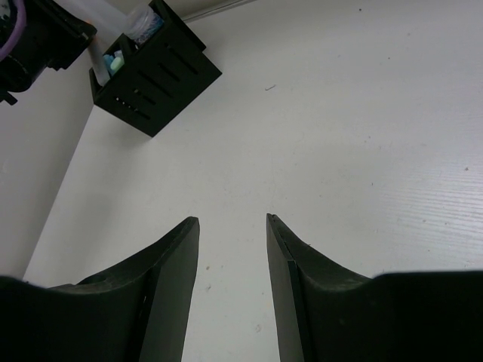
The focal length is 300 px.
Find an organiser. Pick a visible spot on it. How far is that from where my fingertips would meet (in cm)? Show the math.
Where the fingertips would meet: pixel (232, 221), depth ≈ 14.9 cm
Organiser: pixel (155, 75), depth ≈ 49.3 cm
Ahead = object depth − fingertip depth = 49.3 − 14.9 = 34.4 cm
Right of the fingertips ≈ -14.1 cm
Down from the fingertips ≈ -19.8 cm
Total distance = √(ahead² + right² + down²) = √(34.4² + (-14.1)² + (-19.8)²) = 42.1 cm
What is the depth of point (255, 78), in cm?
48.9
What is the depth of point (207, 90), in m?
0.548
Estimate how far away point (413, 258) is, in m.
0.287
